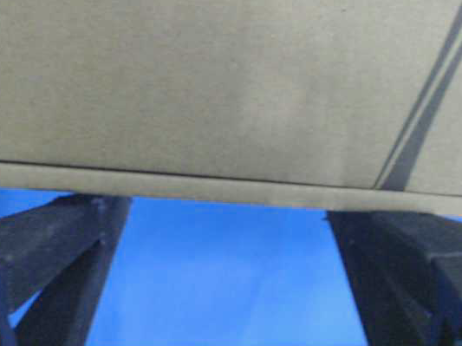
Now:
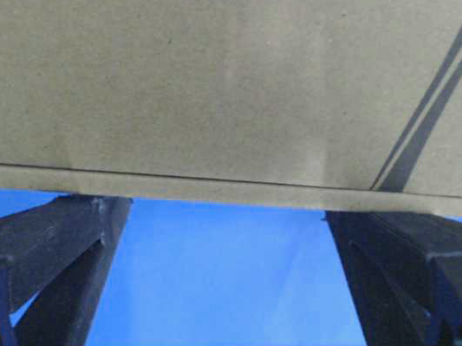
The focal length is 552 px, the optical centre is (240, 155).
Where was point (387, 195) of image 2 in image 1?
moved
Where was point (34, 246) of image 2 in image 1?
on the gripper
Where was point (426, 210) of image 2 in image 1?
moved
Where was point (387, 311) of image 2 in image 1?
on the gripper
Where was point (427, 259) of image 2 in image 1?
on the gripper
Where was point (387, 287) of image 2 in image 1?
on the gripper
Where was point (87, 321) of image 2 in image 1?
on the gripper
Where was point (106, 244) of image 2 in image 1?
on the gripper
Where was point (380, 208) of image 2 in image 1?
moved
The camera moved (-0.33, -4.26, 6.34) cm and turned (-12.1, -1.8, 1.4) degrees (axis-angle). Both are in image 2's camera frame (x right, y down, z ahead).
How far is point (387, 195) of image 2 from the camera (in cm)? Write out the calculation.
Same point in image 1: it moved, so can't triangulate
Estimated depth ≈ 12.4 cm
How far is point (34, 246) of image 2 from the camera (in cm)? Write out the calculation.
Same point in image 1: it moves with the camera, so can't triangulate
Estimated depth ≈ 10.4 cm
